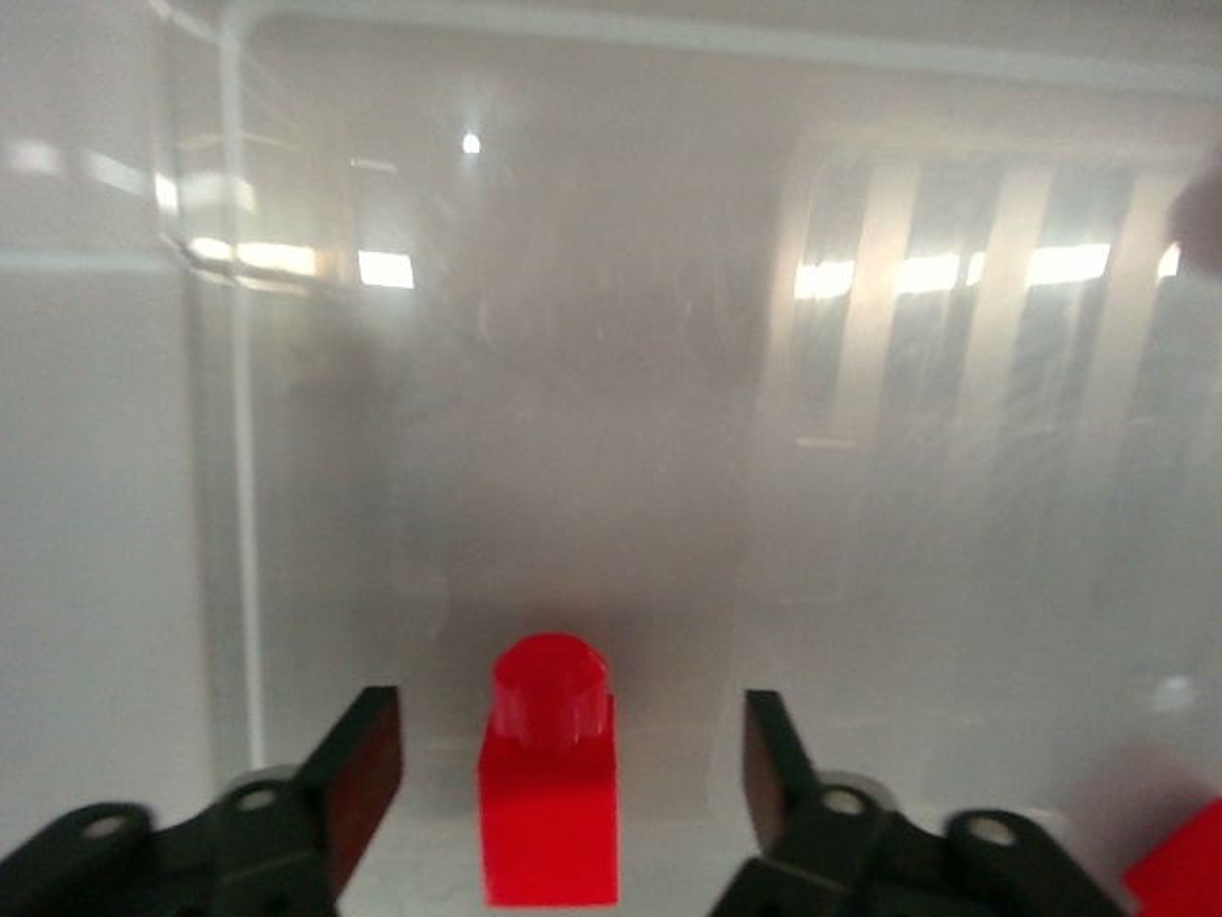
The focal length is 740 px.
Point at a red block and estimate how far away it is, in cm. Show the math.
Location: (552, 803)
Edge pixels: (477, 772), (616, 769)
Size in pixels = sqrt((616 - 477)**2 + (772 - 769)**2) = 139 px
Actual size ~ 3.0 cm
Depth = focal length * actual size / size in pixels = 740 * 3.0 / 139 = 16.0 cm
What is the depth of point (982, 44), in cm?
16.1
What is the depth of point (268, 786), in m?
0.113
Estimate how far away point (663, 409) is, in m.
0.178
